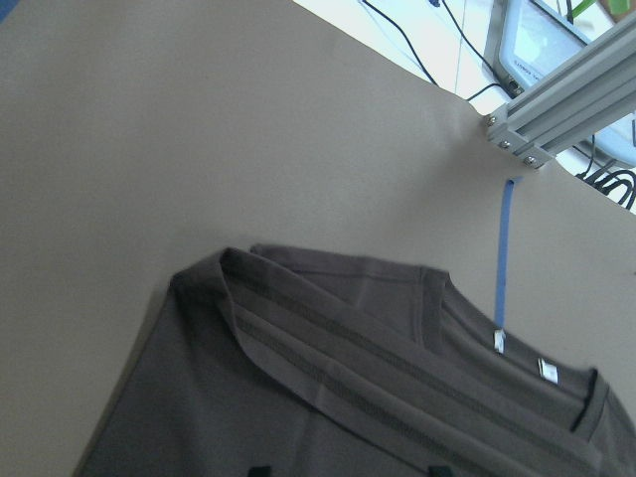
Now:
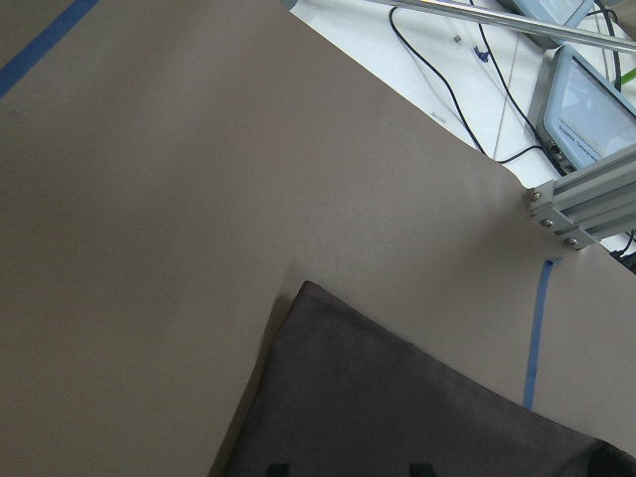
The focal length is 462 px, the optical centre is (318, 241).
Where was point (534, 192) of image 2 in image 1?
[490, 117]
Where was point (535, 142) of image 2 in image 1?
[493, 80]
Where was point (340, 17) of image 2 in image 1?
out of view
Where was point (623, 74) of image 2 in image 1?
[574, 6]
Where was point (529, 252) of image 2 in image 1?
[490, 174]
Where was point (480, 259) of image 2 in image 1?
[444, 184]
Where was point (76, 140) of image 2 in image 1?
[42, 99]
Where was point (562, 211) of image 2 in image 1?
[517, 130]
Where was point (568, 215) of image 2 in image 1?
[523, 134]
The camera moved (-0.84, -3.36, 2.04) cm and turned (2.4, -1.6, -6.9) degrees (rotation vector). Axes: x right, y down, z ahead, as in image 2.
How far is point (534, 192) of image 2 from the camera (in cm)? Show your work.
Same point in image 1: (490, 117)
Lens distortion: small
Corrected for the turn = (490, 117) rotated by (-2.4, 1.6, 6.9) degrees = (516, 158)
Disparity in y = 158 - 192 = -34 px
Pixels from centre = 158 - 241 = -83 px
Depth = (focal length × move down - pixels from centre × move ahead) / disparity = (462 × (-3.36) - (-83) × 2.04) / (-34) = (-1552.32 - (-169.32)) / (-34) = -1383 / (-34) = 40.7 cm
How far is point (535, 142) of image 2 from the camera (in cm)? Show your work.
Same point in image 1: (493, 80)
Lens distortion: small
Corrected for the turn = (493, 80) rotated by (-2.4, 1.6, 6.9) degrees = (523, 122)
Disparity in y = 122 - 142 = -20 px
Pixels from centre = 122 - 241 = -119 px
Depth = (focal length × move down - pixels from centre × move ahead) / disparity = (462 × (-3.36) - (-119) × 2.04) / (-20) = (-1552.32 - (-242.76)) / (-20) = -1309.56 / (-20) = 65.5 cm
